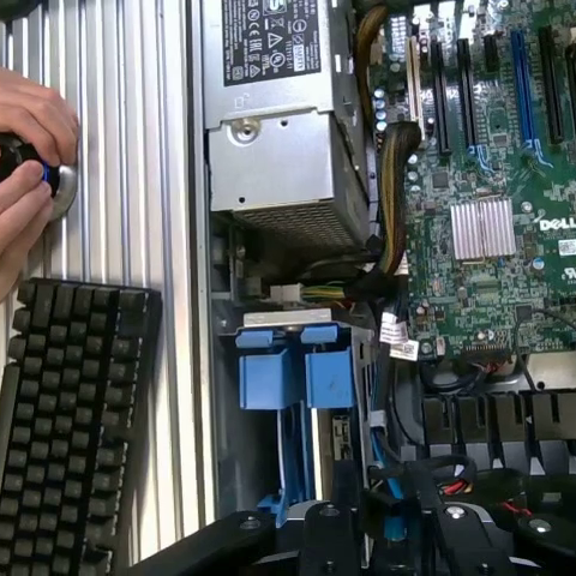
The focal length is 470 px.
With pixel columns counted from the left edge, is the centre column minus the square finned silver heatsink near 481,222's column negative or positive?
negative
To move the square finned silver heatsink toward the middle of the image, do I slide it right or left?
left
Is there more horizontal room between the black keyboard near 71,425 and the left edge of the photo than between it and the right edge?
no
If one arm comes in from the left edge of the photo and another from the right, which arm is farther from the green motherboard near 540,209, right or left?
left
